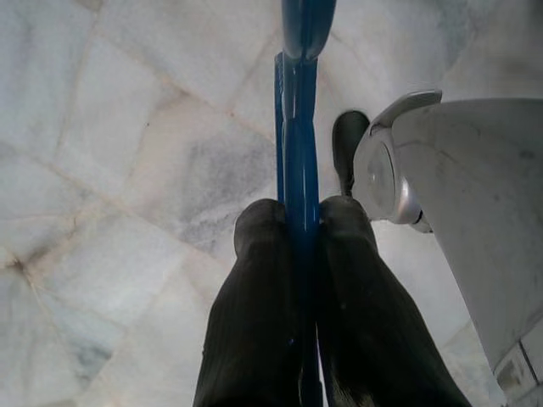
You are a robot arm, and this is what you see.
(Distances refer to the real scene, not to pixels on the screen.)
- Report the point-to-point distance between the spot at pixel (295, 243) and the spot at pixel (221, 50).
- It comes to 55.7 centimetres.
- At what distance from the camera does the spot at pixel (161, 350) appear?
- I'd say 68.6 centimetres.
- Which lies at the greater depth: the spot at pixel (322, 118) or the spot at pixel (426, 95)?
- My answer is the spot at pixel (322, 118).
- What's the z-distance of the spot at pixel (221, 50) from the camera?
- 56.3 centimetres.
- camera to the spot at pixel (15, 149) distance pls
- It's 63.5 centimetres away.
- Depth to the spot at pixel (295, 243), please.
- Looks like 8.1 centimetres.
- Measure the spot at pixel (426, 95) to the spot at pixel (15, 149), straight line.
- Somewhere around 70.5 centimetres.
